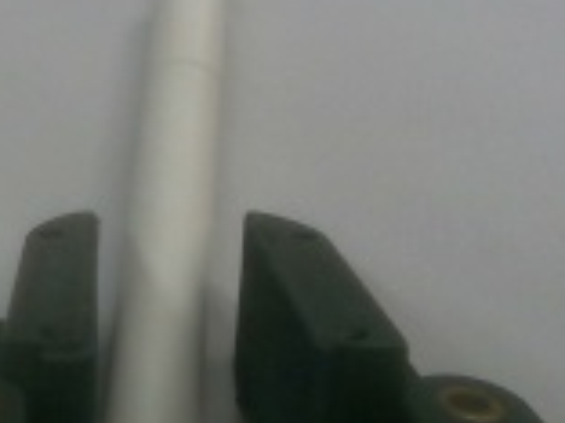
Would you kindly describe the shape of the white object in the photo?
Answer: It is long, straight and cylindrical, like a rod.
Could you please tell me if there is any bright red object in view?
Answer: No, there isn't.
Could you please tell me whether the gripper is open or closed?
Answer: It is open.
What's the z-distance of the point at (345, 233) from the camera in millimeters? Number only.
Answer: 128
